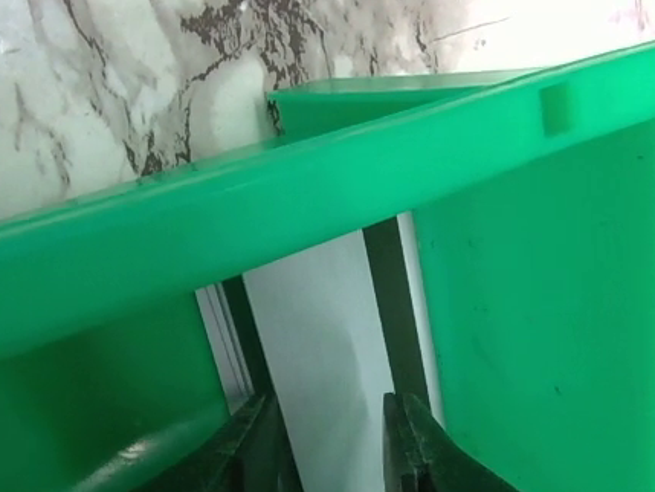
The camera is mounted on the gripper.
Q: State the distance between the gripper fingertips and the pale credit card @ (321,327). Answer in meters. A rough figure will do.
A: Roughly 0.02 meters.
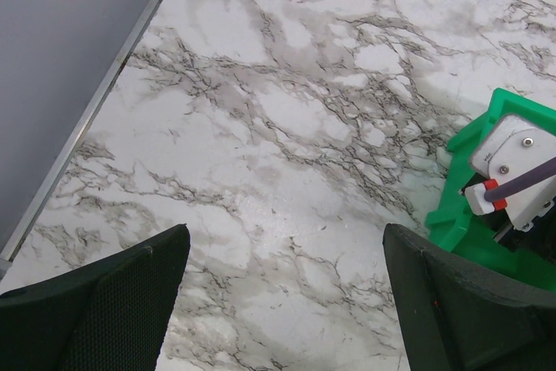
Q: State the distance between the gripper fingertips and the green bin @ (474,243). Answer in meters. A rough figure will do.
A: Roughly 0.29 meters.
